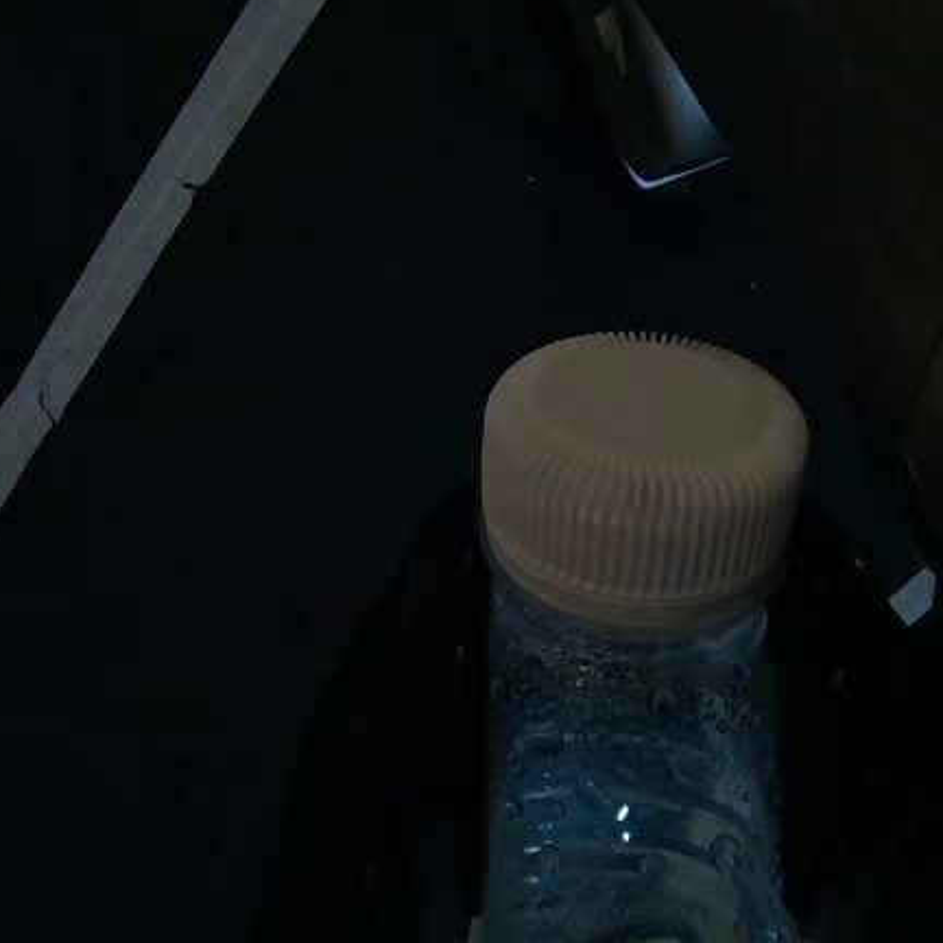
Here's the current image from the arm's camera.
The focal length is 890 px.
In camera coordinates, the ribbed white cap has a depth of 7.1 centimeters.
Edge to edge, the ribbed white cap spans 2.6 centimeters.
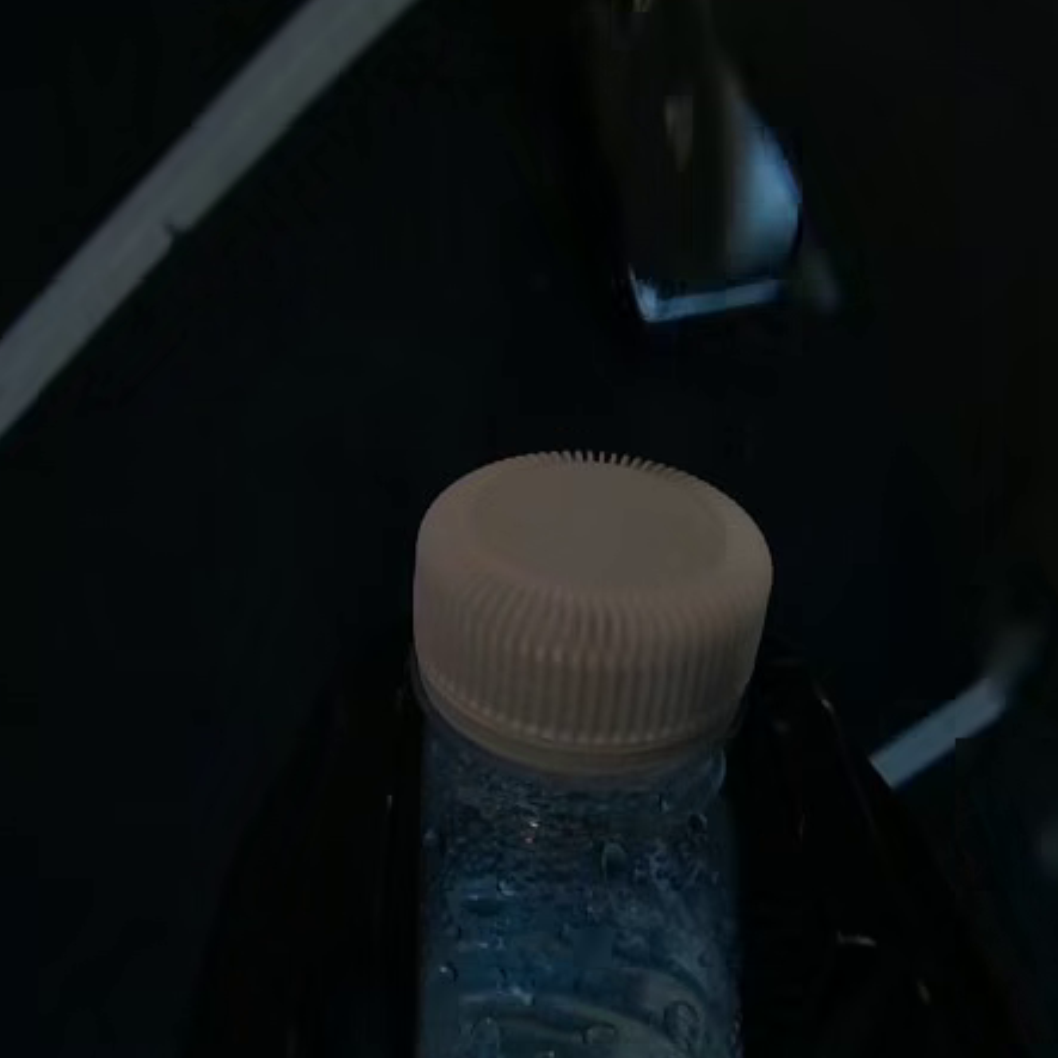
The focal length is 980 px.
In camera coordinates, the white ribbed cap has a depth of 6.8 centimeters.
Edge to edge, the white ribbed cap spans 2.6 centimeters.
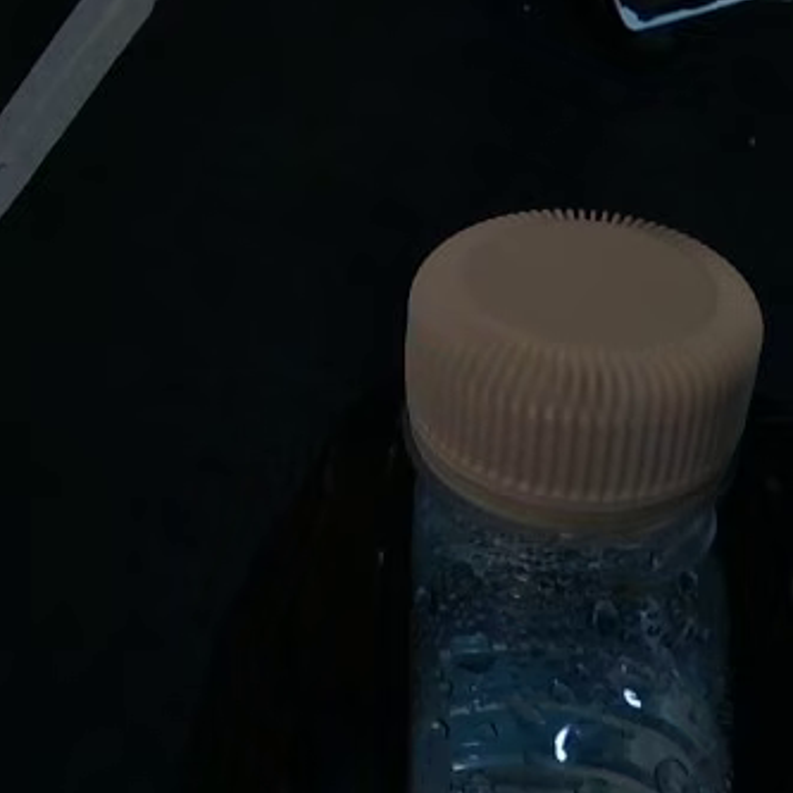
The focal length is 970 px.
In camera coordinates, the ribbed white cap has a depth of 6.9 centimeters.
